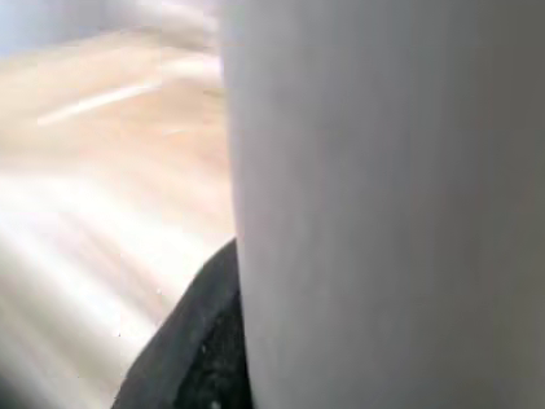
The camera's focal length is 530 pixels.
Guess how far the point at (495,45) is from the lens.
1.6 inches

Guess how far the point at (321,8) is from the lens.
1.7 inches

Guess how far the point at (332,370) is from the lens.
2.1 inches

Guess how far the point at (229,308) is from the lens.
2.7 inches

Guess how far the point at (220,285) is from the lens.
2.8 inches

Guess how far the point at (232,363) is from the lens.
2.5 inches

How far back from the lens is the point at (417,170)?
1.8 inches

